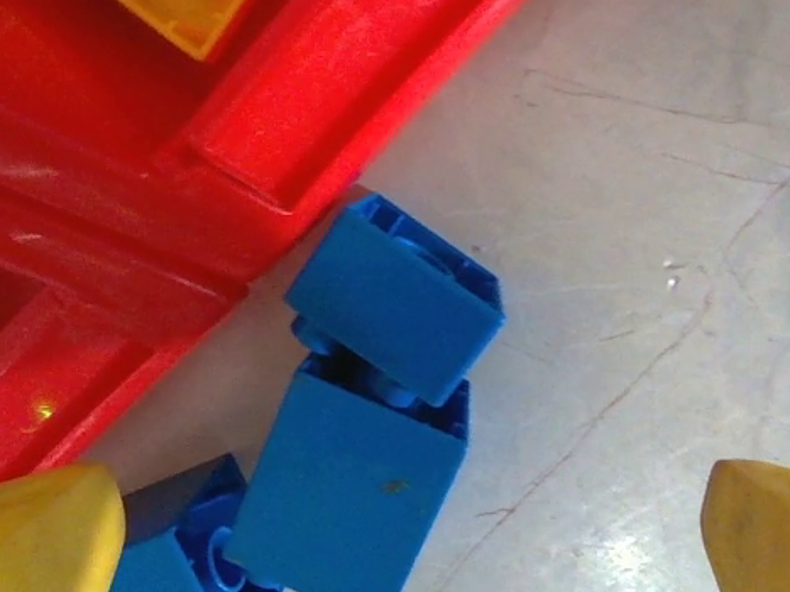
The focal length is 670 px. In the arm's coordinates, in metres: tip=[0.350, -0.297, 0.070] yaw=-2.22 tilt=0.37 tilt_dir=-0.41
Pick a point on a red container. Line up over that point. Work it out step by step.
Red container: at (112, 181)
Where the gripper would land: (419, 445)
Offset right in the picture ≈ -0.038 m
Offset up in the picture ≈ 0.045 m
Picture right, in the arm's axes = (cos(yaw), sin(yaw)) = (cos(-2.22), sin(-2.22)) = (-0.605, -0.797)
Picture up, in the arm's axes = (-sin(yaw), cos(yaw)) = (0.797, -0.605)
Move = offset right × picture right + offset up × picture up = -0.038 × (-0.605, -0.797) + 0.045 × (0.797, -0.605) = (0.059, 0.003) m
Target = tip + move = (0.350, -0.297) + (0.059, 0.003) = (0.409, -0.294) m
Length of the move = √(0.059² + 0.003²) = 0.059 m
Lined up already (within 0.02 m)? 0.059 ≥ 0.02, so no
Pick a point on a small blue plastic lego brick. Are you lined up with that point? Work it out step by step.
Small blue plastic lego brick: at (386, 291)
Where the gripper would land: (419, 445)
Offset right in the picture ≈ -0.006 m
Offset up in the picture ≈ 0.027 m
Picture right, in the arm's axes = (cos(yaw), sin(yaw)) = (cos(-2.22), sin(-2.22)) = (-0.605, -0.797)
Picture up, in the arm's axes = (-sin(yaw), cos(yaw)) = (0.797, -0.605)
Move = offset right × picture right + offset up × picture up = -0.006 × (-0.605, -0.797) + 0.027 × (0.797, -0.605) = (0.025, -0.012) m
Target = tip + move = (0.350, -0.297) + (0.025, -0.012) = (0.375, -0.309) m
Length of the move = √(0.025² + (-0.012)²) = 0.028 m
Lined up (within 0.02 m)? 0.028 ≥ 0.02, so no
